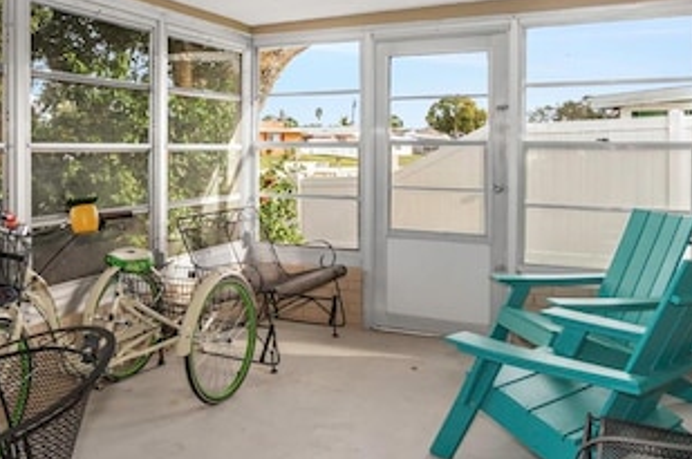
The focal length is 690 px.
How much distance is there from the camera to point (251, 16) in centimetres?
514

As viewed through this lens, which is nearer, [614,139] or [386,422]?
[386,422]

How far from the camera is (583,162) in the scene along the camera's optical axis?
4836 mm

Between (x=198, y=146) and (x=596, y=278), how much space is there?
277 cm

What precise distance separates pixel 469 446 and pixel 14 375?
2035mm

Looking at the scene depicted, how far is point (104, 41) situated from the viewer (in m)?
4.01

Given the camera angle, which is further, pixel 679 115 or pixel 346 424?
pixel 679 115

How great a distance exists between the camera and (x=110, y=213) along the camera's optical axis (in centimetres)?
401

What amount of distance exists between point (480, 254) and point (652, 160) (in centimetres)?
124

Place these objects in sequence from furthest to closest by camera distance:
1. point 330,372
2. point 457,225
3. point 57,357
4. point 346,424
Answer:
point 457,225
point 330,372
point 346,424
point 57,357

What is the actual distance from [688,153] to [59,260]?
12.6 ft

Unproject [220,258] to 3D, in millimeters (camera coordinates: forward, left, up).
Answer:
(5225, 971, -217)

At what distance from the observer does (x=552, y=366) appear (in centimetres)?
260

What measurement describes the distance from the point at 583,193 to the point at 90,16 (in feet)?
11.1

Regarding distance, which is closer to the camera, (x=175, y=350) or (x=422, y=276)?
(x=175, y=350)

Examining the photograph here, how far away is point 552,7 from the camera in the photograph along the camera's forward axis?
4728 mm

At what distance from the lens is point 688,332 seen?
2.72 metres

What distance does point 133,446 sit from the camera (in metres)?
3.12

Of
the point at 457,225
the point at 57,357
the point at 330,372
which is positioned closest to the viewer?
the point at 57,357

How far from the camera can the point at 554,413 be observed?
3.00 metres

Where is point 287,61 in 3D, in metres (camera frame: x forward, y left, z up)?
(5.58, 0.49, 1.39)

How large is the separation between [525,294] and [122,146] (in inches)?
98.8

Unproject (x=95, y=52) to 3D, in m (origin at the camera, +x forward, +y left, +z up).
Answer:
(3.94, 1.52, 1.07)
